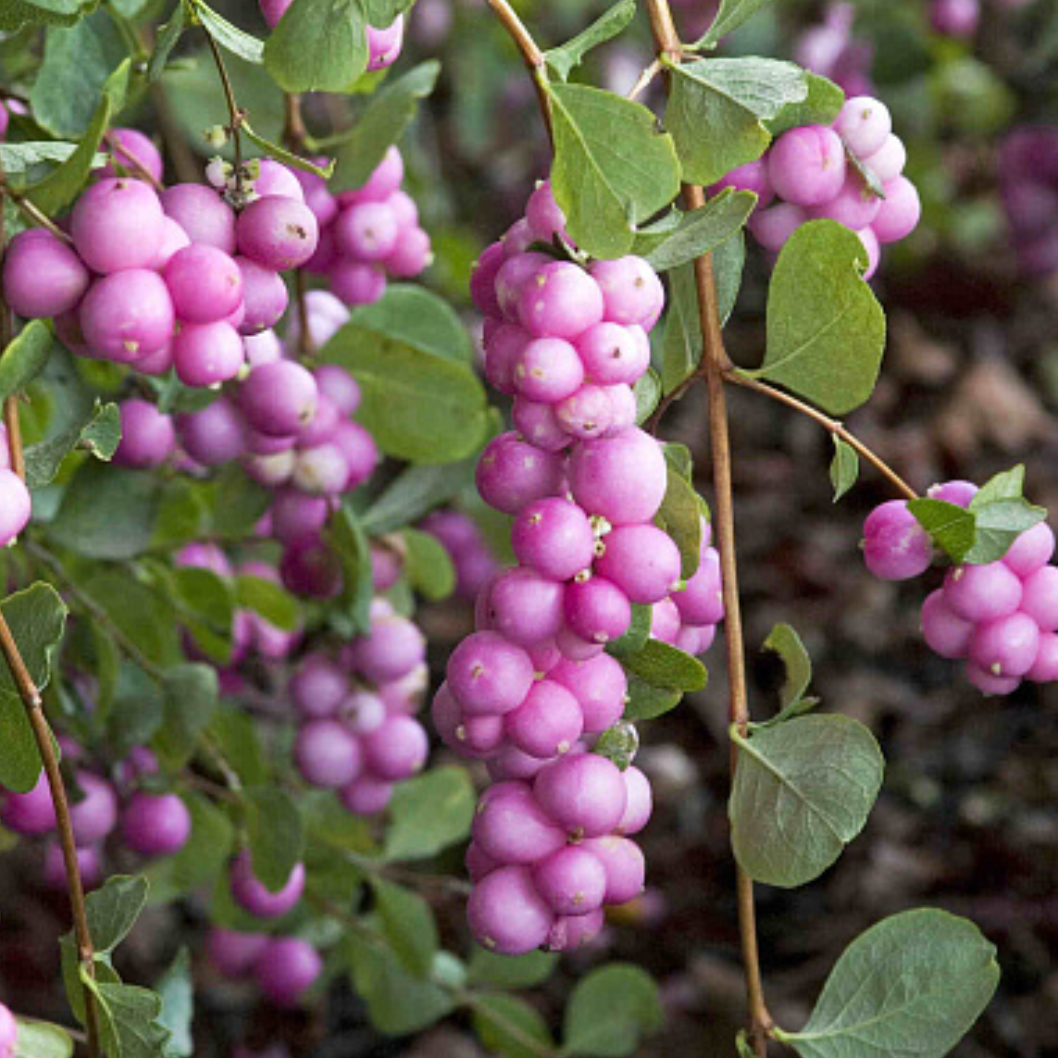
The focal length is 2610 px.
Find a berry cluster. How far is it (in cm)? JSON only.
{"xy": [562, 587], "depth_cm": 30.0}
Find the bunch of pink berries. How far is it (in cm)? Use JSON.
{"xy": [168, 270], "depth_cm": 28.4}
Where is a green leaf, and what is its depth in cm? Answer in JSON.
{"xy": [898, 1001], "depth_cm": 33.1}
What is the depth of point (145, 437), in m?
0.39
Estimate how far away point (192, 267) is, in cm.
28.2
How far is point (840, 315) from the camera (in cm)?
32.3
